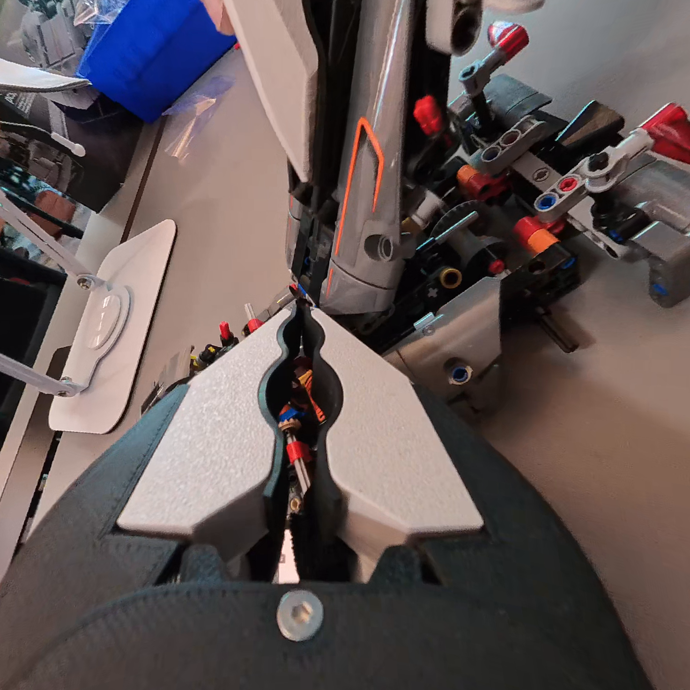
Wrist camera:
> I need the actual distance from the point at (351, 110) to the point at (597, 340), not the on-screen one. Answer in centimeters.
11.6
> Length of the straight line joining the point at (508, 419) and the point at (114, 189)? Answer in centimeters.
60.8
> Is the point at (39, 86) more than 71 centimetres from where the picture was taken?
no
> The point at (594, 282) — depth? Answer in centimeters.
15.4
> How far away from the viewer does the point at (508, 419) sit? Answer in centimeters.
15.2
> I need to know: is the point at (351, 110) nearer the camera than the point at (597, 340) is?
yes
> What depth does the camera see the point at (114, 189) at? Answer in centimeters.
52.6
